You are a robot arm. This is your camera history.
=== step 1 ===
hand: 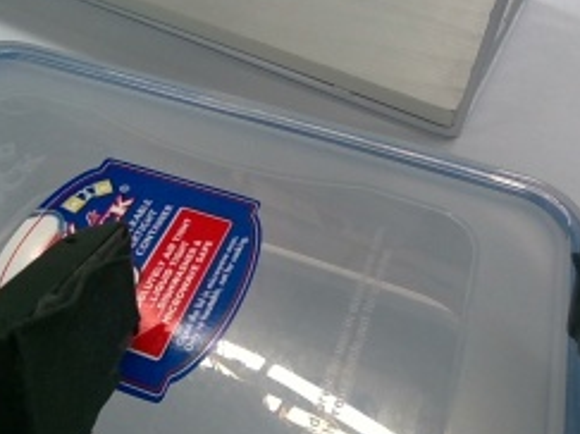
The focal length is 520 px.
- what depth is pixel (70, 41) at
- Close to 28.7 centimetres.
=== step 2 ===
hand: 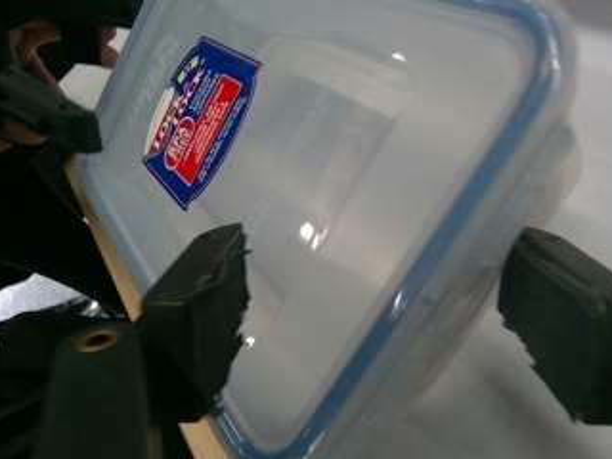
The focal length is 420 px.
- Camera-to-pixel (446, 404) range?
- Somewhere near 14.2 centimetres.
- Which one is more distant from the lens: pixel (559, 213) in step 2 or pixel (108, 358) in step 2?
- Farther: pixel (559, 213) in step 2
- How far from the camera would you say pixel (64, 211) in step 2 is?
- 46.3 centimetres.
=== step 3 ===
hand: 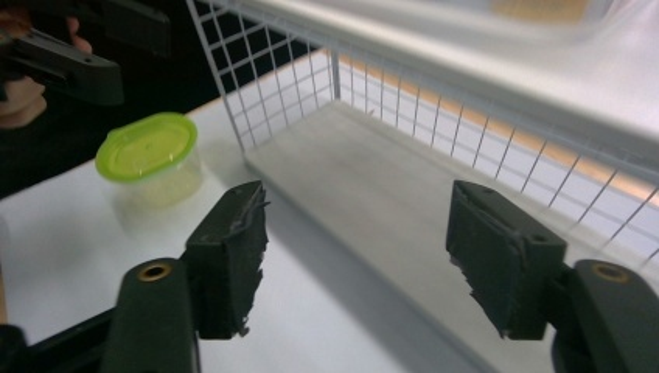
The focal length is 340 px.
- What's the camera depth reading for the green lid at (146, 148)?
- 35.1 centimetres.
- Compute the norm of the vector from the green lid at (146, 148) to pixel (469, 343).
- Just about 34.5 centimetres.
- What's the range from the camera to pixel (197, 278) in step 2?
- It's roughly 7.7 centimetres from the lens.
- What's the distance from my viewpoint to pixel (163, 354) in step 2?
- About 7.1 centimetres from the camera.
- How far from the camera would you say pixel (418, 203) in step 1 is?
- Around 22.4 centimetres.
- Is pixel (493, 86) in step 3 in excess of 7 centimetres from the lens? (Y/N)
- Y
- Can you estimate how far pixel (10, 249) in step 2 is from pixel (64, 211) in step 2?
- The distance is about 6.0 centimetres.
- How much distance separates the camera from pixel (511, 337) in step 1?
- That's 18.7 centimetres.
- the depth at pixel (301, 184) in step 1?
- Depth: 22.9 centimetres.
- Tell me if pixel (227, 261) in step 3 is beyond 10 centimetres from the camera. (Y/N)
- N
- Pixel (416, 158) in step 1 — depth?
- Roughly 23.9 centimetres.
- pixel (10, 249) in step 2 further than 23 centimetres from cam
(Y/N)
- Y
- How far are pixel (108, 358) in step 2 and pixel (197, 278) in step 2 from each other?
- Roughly 1.9 centimetres.
